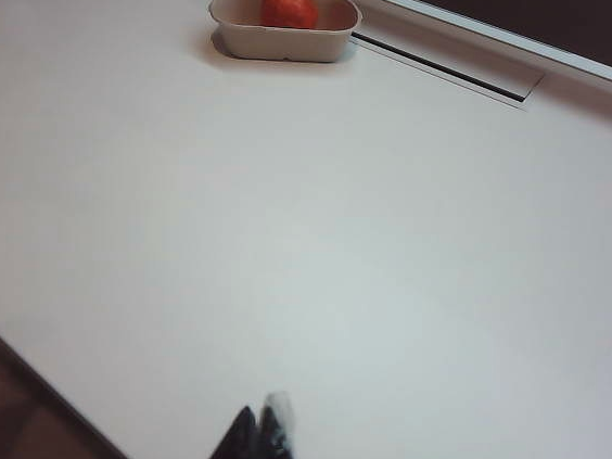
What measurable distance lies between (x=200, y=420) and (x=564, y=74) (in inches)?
24.93

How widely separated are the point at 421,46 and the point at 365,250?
399 mm

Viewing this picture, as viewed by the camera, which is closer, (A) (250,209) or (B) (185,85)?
(A) (250,209)

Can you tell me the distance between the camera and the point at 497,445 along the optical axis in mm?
320

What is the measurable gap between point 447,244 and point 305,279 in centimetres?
13.4

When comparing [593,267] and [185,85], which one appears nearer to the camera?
[593,267]

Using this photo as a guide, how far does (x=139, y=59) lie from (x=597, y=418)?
1.953ft

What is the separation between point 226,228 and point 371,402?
7.46 inches

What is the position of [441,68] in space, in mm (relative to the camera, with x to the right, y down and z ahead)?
(179, -213, 652)

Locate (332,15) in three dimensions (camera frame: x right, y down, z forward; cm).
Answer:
(3.6, -29.1, 67.2)

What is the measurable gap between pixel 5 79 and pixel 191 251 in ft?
1.13

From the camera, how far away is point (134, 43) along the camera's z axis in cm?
63.7

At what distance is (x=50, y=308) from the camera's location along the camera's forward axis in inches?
14.33

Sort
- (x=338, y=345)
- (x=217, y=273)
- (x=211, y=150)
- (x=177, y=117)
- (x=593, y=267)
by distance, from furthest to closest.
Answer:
(x=177, y=117), (x=211, y=150), (x=593, y=267), (x=217, y=273), (x=338, y=345)

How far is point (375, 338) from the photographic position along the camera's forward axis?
0.37 metres

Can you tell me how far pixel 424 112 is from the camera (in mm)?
577

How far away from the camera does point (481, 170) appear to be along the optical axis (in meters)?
0.51

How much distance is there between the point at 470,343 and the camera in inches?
14.56

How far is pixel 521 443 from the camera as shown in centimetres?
32.2

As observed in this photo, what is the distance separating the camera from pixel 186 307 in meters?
0.37

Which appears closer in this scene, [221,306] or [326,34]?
[221,306]

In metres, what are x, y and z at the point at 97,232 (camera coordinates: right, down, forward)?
(-0.175, 0.003, 0.416)

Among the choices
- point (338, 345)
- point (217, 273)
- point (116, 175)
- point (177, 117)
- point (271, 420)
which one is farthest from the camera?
point (177, 117)
